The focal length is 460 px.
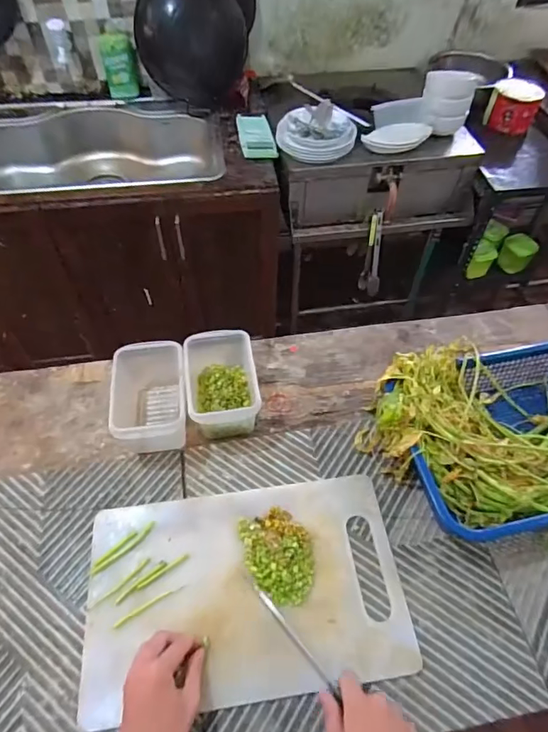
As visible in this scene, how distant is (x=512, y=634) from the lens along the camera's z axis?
573 millimetres

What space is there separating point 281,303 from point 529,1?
126.7cm

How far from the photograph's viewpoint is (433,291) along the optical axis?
5.576ft

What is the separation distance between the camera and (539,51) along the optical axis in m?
1.60

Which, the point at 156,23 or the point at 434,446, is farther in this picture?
the point at 156,23

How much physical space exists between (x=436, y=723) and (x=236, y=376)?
0.53 m

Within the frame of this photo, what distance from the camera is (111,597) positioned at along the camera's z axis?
584mm

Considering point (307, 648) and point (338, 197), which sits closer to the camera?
point (307, 648)

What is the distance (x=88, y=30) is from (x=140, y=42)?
0.19 m

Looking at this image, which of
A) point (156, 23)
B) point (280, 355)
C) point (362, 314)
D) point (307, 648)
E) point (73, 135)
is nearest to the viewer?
point (307, 648)

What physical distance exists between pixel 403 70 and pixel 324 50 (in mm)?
280

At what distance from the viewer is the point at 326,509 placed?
657 millimetres

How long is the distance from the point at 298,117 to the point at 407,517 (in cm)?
114.4

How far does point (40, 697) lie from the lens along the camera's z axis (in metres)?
0.54

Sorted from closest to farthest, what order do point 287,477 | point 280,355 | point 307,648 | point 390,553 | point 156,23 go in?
point 307,648
point 390,553
point 287,477
point 280,355
point 156,23

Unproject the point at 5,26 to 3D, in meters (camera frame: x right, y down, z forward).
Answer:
(-0.770, -0.971, 1.322)

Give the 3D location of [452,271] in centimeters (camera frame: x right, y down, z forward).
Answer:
(62.4, -32.9, 161.3)

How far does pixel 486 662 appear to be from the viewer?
557 millimetres

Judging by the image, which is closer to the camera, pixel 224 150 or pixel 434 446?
pixel 434 446

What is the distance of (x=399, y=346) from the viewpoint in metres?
0.83

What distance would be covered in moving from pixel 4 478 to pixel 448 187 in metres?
1.37

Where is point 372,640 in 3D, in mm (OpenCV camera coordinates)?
(120, 334, 561)

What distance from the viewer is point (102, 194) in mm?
1252
